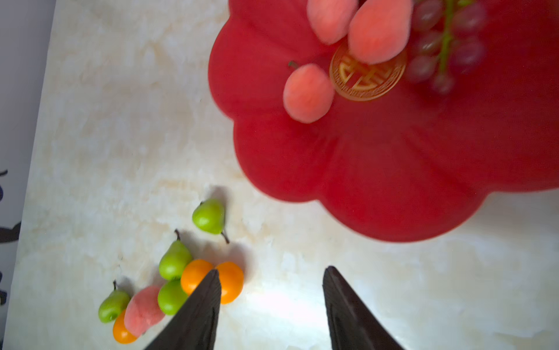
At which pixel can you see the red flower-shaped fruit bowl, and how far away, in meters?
(393,169), 0.142 meters

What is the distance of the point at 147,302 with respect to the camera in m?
0.20

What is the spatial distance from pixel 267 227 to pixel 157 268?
0.16 meters

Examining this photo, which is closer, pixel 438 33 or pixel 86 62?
pixel 438 33

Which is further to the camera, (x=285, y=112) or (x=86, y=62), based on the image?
(x=86, y=62)

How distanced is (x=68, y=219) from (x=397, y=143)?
46.7cm

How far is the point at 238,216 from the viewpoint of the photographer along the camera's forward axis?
20.7cm

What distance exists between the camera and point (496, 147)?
113 millimetres

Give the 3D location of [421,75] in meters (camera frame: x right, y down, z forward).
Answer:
(0.110, -0.062, 0.144)

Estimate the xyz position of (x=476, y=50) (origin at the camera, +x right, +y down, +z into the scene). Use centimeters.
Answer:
(13.0, -6.9, 12.4)

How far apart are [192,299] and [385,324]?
6.23 inches

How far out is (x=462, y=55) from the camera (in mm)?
128

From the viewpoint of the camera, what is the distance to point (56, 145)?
348 millimetres

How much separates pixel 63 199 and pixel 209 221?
1.040 ft

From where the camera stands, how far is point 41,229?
1.125 feet

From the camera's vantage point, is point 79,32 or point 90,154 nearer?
point 90,154

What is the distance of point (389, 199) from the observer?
4.99 inches

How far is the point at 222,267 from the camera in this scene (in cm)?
18.3
